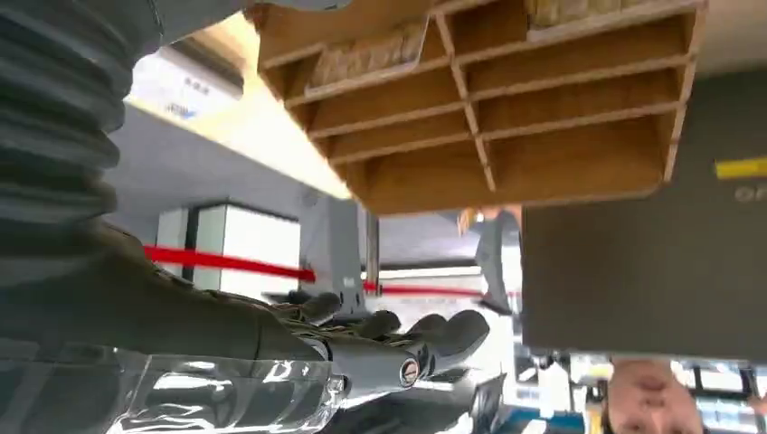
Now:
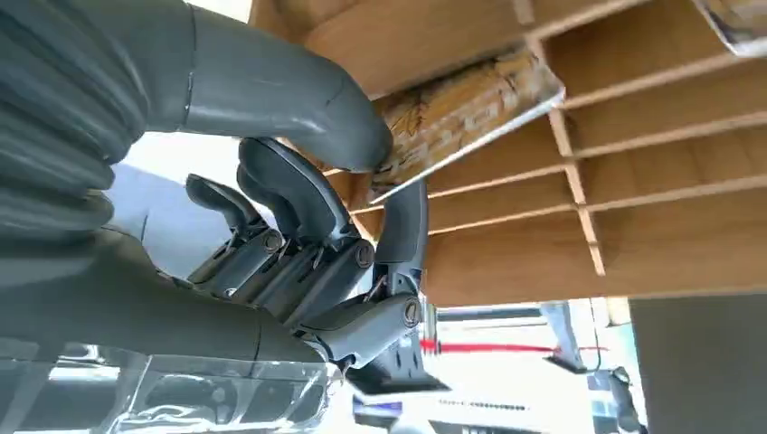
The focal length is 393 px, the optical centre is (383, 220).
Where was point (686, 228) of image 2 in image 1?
[552, 155]
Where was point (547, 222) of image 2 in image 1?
[460, 151]
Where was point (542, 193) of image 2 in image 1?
[450, 125]
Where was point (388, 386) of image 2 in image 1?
hidden
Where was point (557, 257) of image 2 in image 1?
[465, 177]
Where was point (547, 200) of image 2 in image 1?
[453, 131]
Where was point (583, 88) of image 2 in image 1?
[469, 49]
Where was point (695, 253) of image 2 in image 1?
[555, 173]
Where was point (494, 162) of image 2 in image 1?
[416, 99]
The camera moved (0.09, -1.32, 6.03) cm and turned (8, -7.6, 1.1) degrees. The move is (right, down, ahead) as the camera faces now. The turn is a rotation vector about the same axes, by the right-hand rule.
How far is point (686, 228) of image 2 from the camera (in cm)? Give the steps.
Same point in image 1: (552, 155)
Lens distortion: small
Corrected for the turn = (552, 155) rotated by (-8, 7.6, -1.1) degrees = (614, 204)
Parallax in x = 614 − 686 = -72 px
Pixels from centre = 614 − 383 = 231 px
Depth = (focal length × move right − pixels from centre × move ahead) / parallax = (393 × 0.09 − 231 × 6.03) / (-72) = (35.37 − 1392.93) / (-72) = -1357.56 / (-72) = 18.9 cm
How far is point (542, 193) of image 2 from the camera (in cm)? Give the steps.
Same point in image 1: (450, 125)
Lens distortion: small
Corrected for the turn = (450, 125) rotated by (-8, 7.6, -1.1) degrees = (502, 178)
Parallax in x = 502 − 542 = -40 px
Pixels from centre = 502 − 383 = 119 px
Depth = (focal length × move right − pixels from centre × move ahead) / parallax = (393 × 0.09 − 119 × 6.03) / (-40) = (35.37 − 717.57) / (-40) = -682.2 / (-40) = 17.1 cm
